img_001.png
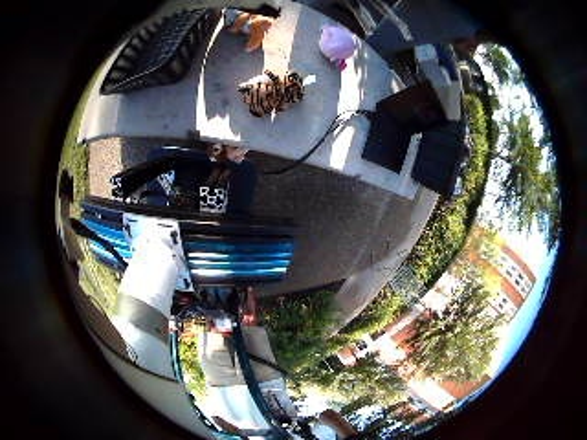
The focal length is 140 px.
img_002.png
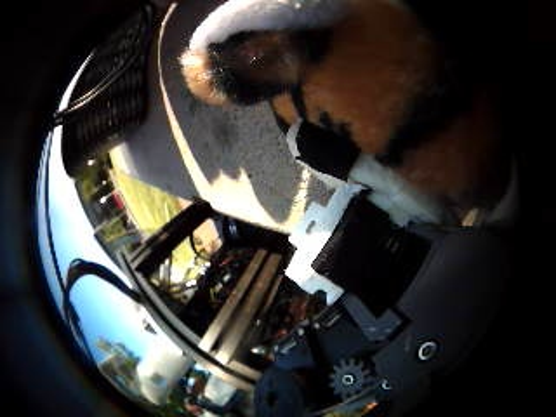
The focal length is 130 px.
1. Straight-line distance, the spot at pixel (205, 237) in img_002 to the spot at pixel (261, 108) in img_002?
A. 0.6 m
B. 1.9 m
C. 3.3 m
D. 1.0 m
B.
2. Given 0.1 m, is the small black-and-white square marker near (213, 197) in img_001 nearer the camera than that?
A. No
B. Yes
A.
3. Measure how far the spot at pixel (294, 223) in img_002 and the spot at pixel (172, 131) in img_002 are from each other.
0.2 m
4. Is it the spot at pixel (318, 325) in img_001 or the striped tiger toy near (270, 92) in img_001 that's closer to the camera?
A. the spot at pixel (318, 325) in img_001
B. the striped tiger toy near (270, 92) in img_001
B.
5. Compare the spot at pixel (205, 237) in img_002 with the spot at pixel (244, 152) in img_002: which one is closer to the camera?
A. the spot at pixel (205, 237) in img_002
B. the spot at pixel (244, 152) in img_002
B.
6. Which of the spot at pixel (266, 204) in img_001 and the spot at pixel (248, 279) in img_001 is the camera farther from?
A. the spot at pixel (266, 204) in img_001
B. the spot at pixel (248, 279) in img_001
A.
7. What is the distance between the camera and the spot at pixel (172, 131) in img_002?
0.1 m
